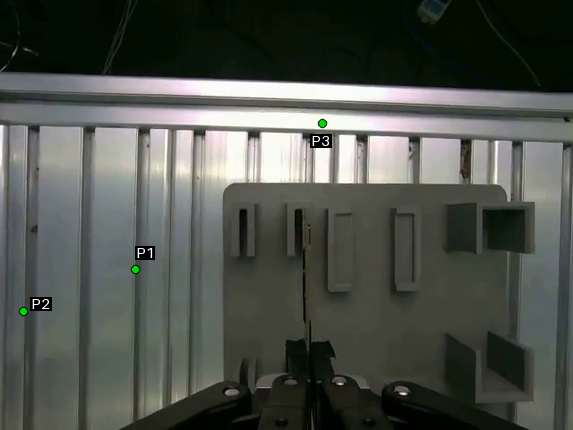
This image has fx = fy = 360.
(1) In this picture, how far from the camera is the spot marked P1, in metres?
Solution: approx. 0.258 m
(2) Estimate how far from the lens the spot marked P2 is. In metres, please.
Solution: approx. 0.254 m
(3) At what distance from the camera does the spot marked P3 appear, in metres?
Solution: approx. 0.263 m
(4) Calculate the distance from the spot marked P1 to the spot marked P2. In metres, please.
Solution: approx. 0.086 m
